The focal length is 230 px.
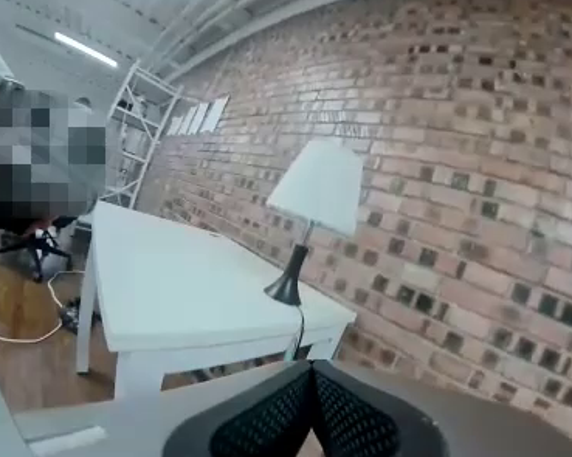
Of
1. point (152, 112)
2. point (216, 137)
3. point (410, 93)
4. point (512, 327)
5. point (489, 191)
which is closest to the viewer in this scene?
point (512, 327)

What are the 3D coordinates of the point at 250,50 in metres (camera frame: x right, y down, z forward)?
(-0.313, -1.437, 1.658)

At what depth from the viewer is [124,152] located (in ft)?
7.750

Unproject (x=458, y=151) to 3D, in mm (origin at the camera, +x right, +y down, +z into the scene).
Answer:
(503, -242, 572)

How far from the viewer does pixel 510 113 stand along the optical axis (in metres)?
0.480

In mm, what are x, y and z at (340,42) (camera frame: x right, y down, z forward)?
(254, -966, 1018)

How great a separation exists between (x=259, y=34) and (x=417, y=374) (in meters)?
2.394

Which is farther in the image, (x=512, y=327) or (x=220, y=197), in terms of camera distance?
(x=220, y=197)

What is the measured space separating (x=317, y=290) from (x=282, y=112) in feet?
2.938

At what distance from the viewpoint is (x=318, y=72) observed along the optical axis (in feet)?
3.455

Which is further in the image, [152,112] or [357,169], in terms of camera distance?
[152,112]

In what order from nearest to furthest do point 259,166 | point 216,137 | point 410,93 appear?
point 410,93 → point 259,166 → point 216,137

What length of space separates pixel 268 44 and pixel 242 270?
1.687 metres

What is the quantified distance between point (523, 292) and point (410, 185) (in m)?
0.435

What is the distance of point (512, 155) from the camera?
46.6 centimetres

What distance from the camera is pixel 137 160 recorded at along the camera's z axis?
239.5 centimetres

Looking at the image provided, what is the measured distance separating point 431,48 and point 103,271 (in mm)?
1210

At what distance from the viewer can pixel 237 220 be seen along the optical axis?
3.746ft

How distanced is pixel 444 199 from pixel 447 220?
0.216 feet

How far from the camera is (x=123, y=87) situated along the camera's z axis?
78.99 inches

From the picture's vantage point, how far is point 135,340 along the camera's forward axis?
227 mm

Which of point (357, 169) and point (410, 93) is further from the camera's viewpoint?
point (410, 93)

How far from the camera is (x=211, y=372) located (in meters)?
1.015
